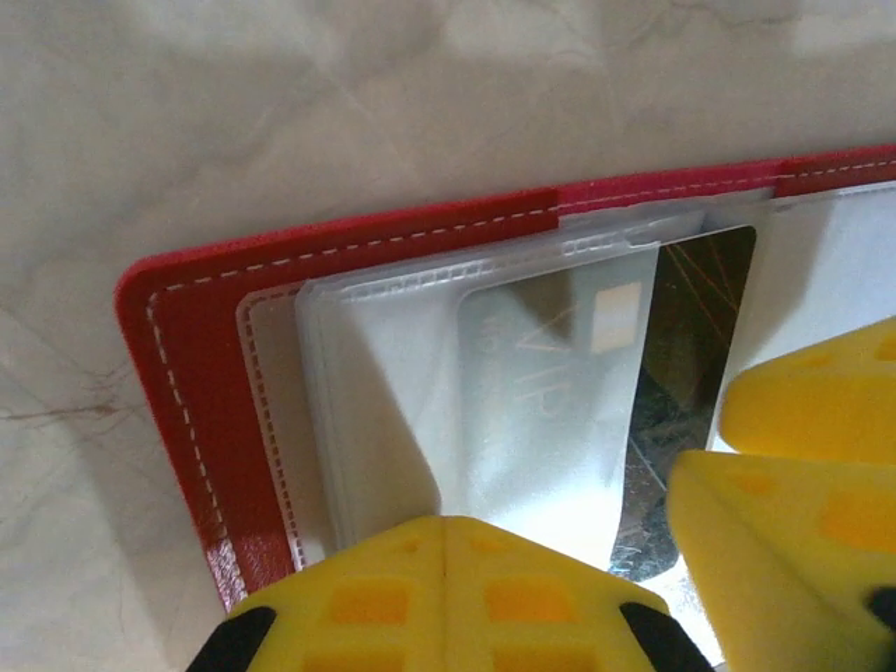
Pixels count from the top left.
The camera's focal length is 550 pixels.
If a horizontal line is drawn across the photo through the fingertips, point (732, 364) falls above it.
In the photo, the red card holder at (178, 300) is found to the left of the gripper.
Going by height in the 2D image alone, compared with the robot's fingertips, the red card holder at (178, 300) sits higher.
